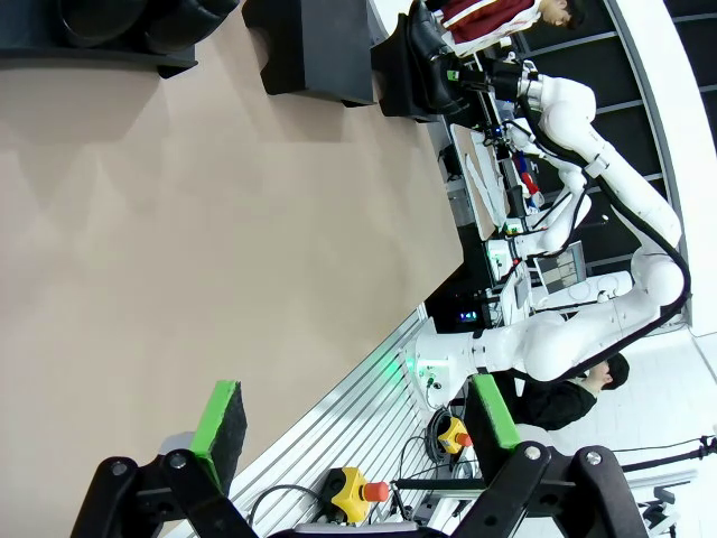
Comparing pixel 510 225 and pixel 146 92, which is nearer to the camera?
pixel 146 92

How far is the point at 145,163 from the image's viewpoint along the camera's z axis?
335 millimetres

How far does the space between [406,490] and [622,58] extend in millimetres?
4706

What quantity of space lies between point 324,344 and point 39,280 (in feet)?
1.175

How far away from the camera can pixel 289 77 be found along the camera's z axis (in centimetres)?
49.4

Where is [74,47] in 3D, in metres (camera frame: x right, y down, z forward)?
(-0.215, -0.172, 0.218)

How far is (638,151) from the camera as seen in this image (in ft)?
11.595

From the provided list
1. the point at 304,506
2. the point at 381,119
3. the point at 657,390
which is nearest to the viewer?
the point at 304,506

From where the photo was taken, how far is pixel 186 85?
0.389 m

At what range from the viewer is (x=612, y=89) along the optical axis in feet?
11.504

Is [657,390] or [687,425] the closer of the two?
[687,425]

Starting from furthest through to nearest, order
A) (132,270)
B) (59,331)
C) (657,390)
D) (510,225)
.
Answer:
(657,390)
(510,225)
(132,270)
(59,331)

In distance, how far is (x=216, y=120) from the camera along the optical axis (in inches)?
16.72

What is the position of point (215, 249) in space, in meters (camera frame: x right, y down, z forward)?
(-0.145, -0.026, 0.398)

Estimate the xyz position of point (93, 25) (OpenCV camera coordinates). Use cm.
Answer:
(-18.2, -17.2, 19.9)

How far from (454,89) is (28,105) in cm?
83.2

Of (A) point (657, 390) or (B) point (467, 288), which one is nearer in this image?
(B) point (467, 288)

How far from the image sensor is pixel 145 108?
0.339m

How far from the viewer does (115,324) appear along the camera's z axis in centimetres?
28.9

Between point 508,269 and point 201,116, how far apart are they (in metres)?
1.938

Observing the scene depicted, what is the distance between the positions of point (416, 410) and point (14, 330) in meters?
0.959

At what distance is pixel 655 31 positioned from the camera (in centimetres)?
294.2

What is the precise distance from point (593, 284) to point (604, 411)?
3.507 ft
